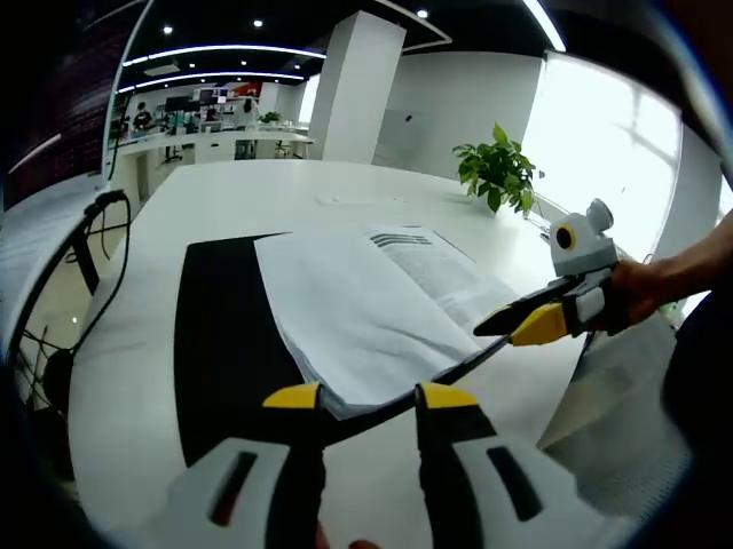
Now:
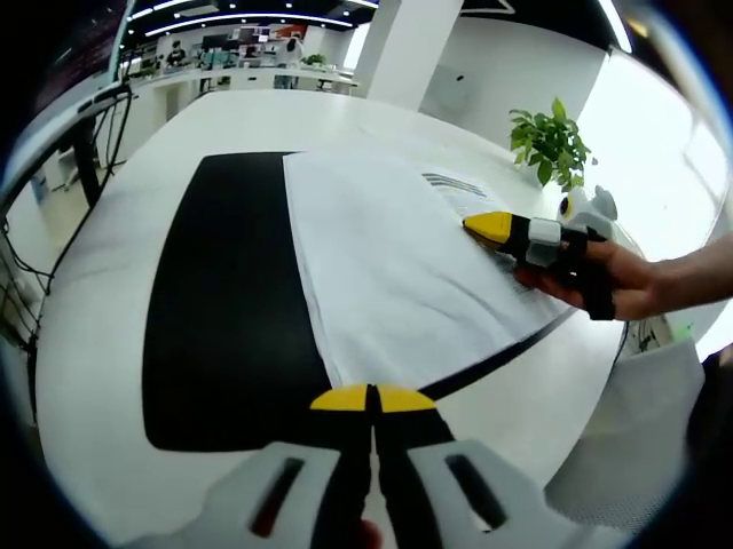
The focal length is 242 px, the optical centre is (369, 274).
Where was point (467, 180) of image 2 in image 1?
[415, 231]
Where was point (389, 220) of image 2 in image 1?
[345, 287]
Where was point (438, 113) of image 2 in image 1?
[391, 160]
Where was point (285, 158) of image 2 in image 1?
[256, 243]
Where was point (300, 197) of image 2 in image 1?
[273, 278]
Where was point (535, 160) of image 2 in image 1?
[483, 190]
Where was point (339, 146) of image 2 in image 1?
[300, 223]
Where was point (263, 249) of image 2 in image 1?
[253, 325]
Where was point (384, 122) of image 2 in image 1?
[338, 187]
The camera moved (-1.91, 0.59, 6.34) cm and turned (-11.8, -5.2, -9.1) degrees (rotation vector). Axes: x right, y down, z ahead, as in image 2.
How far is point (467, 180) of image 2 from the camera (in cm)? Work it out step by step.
Same point in image 1: (415, 231)
Lens distortion: too large to triangulate
Depth ≈ 38.6 cm
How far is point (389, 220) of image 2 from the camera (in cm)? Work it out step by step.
Same point in image 1: (345, 287)
Lens distortion: small
Without the rotation = (345, 287) rotated by (11.8, 5.2, 9.1) degrees = (369, 235)
Disparity in x = 369 − 389 = -20 px
Pixels from centre = 369 − 369 = 0 px
Depth = (focal length × move right − pixels from centre × move ahead) ÷ disparity = (242 × (-1.91) − 0 × 6.34) ÷ (-20) = (-462.22 − 0) ÷ (-20) = -462.22 ÷ (-20) = 23.1 cm
